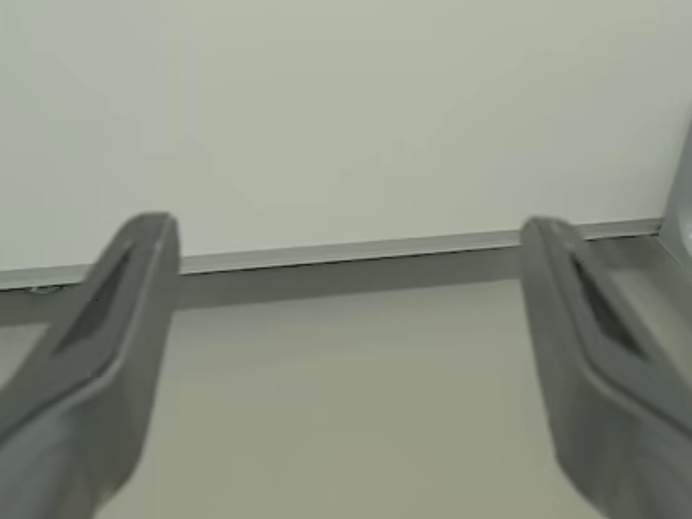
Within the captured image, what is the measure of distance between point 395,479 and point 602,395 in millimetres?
650

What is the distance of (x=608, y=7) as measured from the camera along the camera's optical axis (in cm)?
75.5

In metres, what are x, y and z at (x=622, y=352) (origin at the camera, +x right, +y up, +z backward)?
(0.028, -0.009, -0.089)

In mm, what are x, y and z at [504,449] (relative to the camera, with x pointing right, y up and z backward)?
(134, -161, -746)

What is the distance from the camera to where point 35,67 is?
0.66 m

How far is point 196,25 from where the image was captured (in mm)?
675

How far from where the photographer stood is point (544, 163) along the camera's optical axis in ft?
2.75

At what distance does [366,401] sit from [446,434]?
77 millimetres

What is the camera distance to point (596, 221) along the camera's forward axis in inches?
35.25

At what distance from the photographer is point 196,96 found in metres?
0.71

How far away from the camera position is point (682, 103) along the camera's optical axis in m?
0.84

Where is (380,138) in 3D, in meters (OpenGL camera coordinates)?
(0.032, 0.110, -0.778)

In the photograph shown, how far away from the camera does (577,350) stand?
91 mm

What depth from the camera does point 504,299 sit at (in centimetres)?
90.2
